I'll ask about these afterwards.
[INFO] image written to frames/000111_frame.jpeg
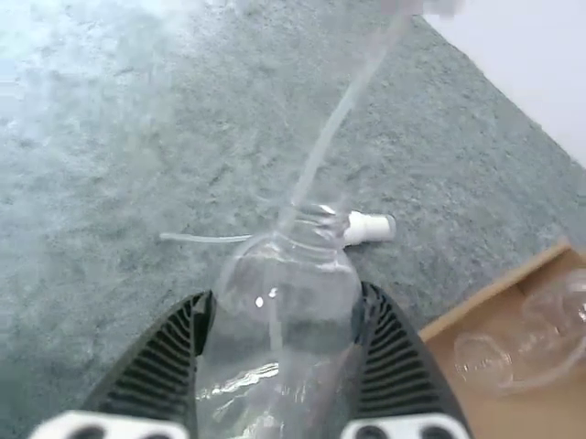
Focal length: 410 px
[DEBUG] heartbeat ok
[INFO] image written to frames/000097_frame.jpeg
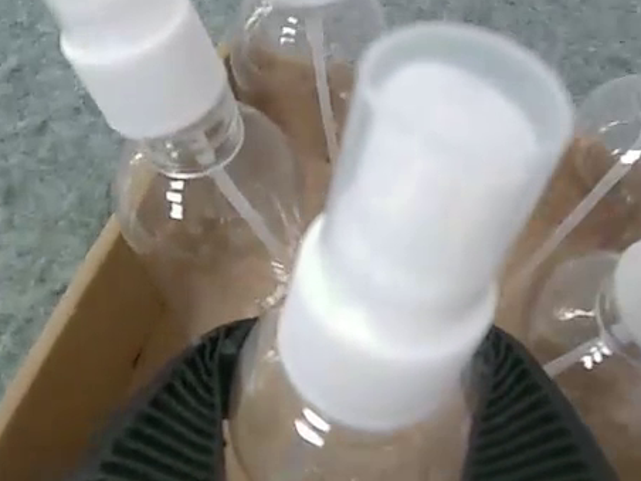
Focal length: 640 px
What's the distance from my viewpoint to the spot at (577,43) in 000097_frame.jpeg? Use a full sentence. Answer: Seen from the camera, the spot at (577,43) in 000097_frame.jpeg lies at a depth of 0.290 meters.
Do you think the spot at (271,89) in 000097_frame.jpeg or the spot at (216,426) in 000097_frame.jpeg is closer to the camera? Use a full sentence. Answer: In the depth comparison of the spot at (271,89) in 000097_frame.jpeg and the spot at (216,426) in 000097_frame.jpeg, the closer one is the spot at (216,426) in 000097_frame.jpeg.
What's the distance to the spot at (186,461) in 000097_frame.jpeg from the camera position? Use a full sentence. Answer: Seen from the camera, the spot at (186,461) in 000097_frame.jpeg lies at a depth of 0.096 meters.
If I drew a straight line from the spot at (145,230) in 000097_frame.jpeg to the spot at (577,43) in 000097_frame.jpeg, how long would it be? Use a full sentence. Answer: The segment joining the spot at (145,230) in 000097_frame.jpeg and the spot at (577,43) in 000097_frame.jpeg has a length of 0.231 meters.
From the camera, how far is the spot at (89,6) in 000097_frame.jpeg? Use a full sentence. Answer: The camera's distance to the spot at (89,6) in 000097_frame.jpeg comes out to 0.109 meters.
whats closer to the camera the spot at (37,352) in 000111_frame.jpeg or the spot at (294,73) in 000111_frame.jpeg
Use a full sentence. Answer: Between the spot at (294,73) in 000111_frame.jpeg and the spot at (37,352) in 000111_frame.jpeg, the nearer to the camera turns out to be the spot at (37,352) in 000111_frame.jpeg.
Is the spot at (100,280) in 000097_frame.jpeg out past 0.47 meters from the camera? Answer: No.
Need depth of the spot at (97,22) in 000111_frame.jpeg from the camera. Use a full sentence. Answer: The scene depth at the spot at (97,22) in 000111_frame.jpeg is 0.318 meters.
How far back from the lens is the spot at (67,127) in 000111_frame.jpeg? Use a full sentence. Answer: The depth of the spot at (67,127) in 000111_frame.jpeg is 0.262 meters.
